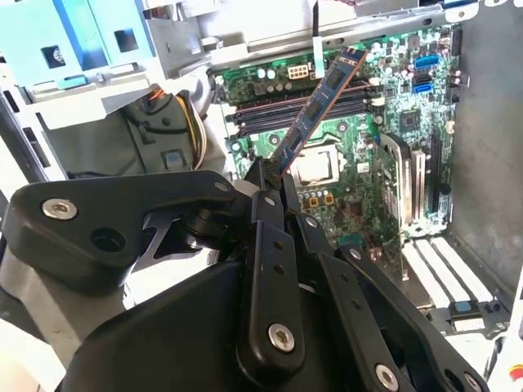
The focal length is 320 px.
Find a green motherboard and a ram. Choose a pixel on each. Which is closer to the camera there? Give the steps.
Green motherboard: pixel (359, 175), depth: about 37.6 cm
Ram: pixel (319, 99), depth: about 14.8 cm
Comparison: 14.8 < 37.6
Closer: ram
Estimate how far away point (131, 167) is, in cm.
34.5
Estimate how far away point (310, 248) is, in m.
0.108
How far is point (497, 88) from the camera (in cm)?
27.7
